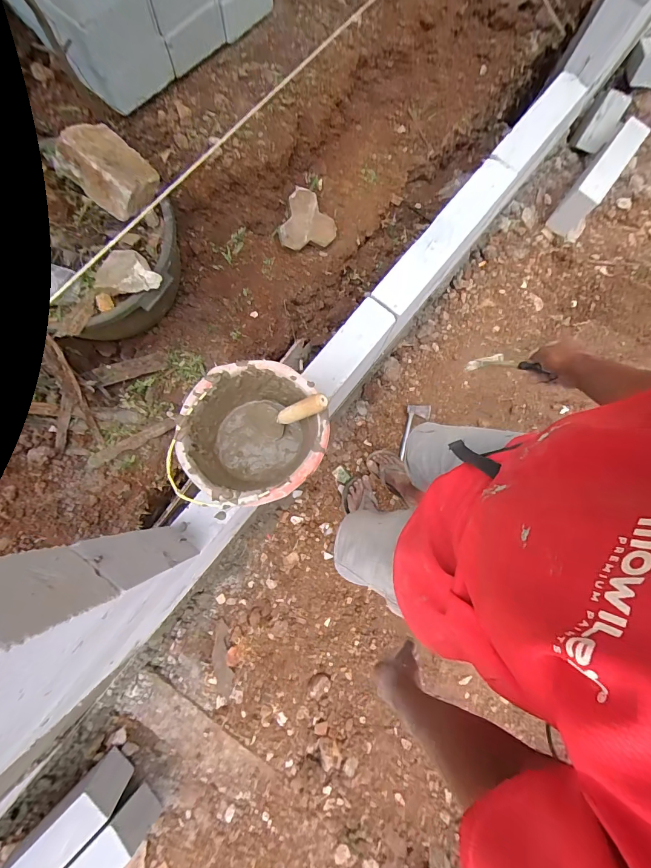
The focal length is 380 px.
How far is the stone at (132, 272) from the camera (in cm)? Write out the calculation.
Edge pixels: (93, 283), (162, 278)
Physical span ≈ 16.8 cm
Span in the image = sqrt((162 - 93)^2 + (283 - 278)^2) = 69 px
Distance = focal length * physical span / span in the image = 380 * 16.8 / 69 = 92.5 cm
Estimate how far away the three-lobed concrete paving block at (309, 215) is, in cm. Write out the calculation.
Edge pixels: (298, 186), (298, 251)
Physical span ≈ 21.8 cm
Span in the image = 251 - 186 = 65 px
Distance = focal length * physical span / span in the image = 380 * 21.8 / 65 = 127.4 cm
